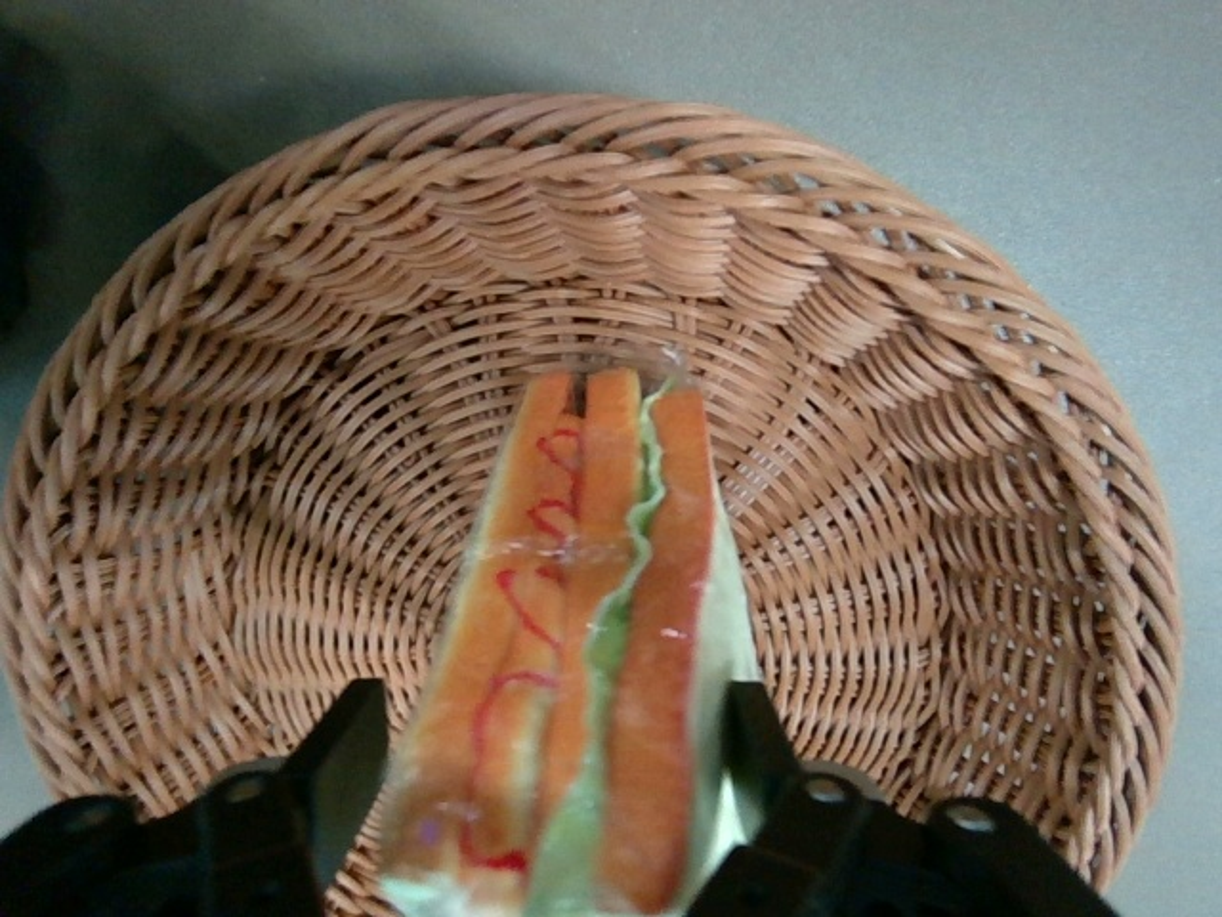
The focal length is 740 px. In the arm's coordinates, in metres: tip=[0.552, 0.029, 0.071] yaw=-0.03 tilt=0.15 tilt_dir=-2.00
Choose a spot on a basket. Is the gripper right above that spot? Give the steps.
Basket: pixel (264, 425)
Spot straight below the gripper: (561, 705)
Error right in the picture ≈ -0.091 m
Error up in the picture ≈ 0.049 m
Picture right, in the arm's axes = (cos(yaw), sin(yaw)) = (cos(-0.03), sin(-0.03)) = (1.000, -0.030)
Picture up, in the arm's axes = (-sin(yaw), cos(yaw)) = (0.030, 1.000)
Move = error right × picture right + error up × picture up = -0.091 × (1.000, -0.030) + 0.049 × (0.030, 1.000) = (-0.090, 0.052) m
Goal = tip + move = (0.552, 0.029) + (-0.090, 0.052) = (0.462, 0.081) m
Length of the move = √((-0.090)² + 0.052²) = 0.104 m
Lined up (within 0.02 m)? 0.104 ≥ 0.02, so no
